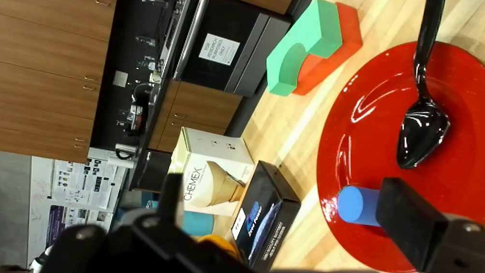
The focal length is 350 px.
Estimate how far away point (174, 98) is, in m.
3.32
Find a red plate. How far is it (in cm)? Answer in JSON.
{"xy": [475, 143], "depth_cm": 33.6}
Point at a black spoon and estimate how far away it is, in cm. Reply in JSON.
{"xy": [423, 130], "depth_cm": 37.0}
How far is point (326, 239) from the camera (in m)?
0.53
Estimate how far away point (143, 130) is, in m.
3.80
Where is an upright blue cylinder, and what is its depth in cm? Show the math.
Position in the image: (356, 205)
Opposite edges: (356, 223), (361, 187)
Apparent size = √((361 - 356)² + (223 - 187)²) = 36 px
True size ≈ 3.8 cm
Depth = focal length × true size / apparent size = 350 × 3.8 / 36 = 36.9 cm
